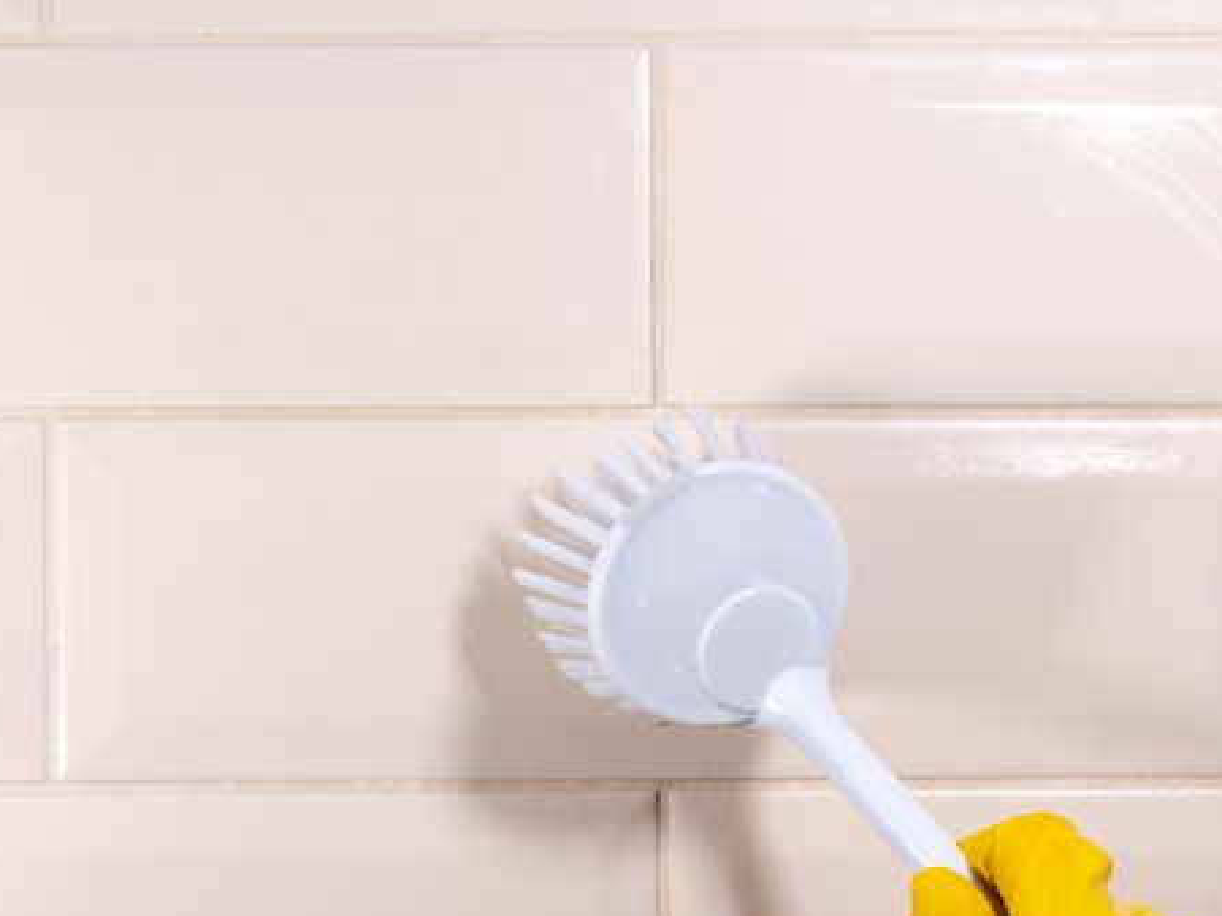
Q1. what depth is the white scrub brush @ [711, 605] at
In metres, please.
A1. 0.601 metres.

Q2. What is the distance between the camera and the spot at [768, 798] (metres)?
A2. 0.664 metres.

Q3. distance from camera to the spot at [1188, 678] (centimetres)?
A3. 66.7 centimetres.

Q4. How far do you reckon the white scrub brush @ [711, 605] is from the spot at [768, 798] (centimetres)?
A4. 8.3 centimetres.

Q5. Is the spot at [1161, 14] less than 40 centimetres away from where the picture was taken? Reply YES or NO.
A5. NO.

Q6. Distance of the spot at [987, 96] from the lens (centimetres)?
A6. 66.7 centimetres.

